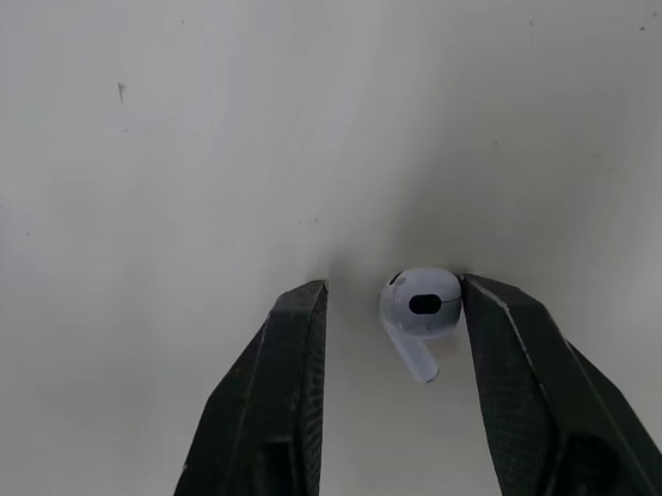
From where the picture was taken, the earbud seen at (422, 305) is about 105 millimeters away.
